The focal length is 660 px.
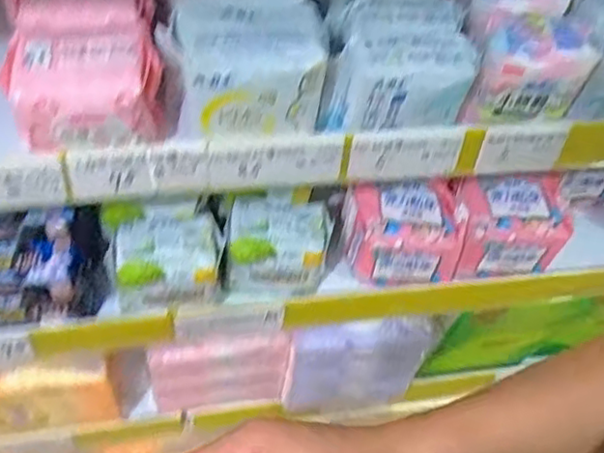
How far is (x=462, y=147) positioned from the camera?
0.50 metres

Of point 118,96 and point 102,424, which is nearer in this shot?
point 118,96

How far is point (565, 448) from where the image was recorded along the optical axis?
33.9 centimetres

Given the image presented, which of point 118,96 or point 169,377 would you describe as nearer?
point 118,96

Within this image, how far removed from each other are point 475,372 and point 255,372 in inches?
13.03

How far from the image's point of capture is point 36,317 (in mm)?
623

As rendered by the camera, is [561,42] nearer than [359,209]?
Yes

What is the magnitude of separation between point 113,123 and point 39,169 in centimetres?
6.2

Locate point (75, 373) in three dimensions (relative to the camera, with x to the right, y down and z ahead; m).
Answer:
(-0.265, 0.172, 0.772)

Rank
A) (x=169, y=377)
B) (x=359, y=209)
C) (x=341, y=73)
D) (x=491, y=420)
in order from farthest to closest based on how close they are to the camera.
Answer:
1. (x=169, y=377)
2. (x=359, y=209)
3. (x=341, y=73)
4. (x=491, y=420)

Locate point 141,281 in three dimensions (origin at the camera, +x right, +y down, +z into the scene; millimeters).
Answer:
(-147, 51, 606)

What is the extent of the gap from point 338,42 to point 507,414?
0.875ft

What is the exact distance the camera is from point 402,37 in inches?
18.30

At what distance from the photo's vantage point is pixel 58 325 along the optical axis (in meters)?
0.63

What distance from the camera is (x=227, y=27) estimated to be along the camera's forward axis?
0.43m

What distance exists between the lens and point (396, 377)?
867 millimetres

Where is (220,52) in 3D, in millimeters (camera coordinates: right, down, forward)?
(-52, -112, 424)

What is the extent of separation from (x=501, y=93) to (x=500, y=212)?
8.72 inches

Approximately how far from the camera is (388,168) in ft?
1.68

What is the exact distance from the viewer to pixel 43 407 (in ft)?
2.63

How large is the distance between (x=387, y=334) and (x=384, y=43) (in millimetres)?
409

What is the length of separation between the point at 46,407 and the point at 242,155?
0.51 m

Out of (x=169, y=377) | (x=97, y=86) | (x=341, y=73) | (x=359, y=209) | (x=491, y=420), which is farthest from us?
(x=169, y=377)
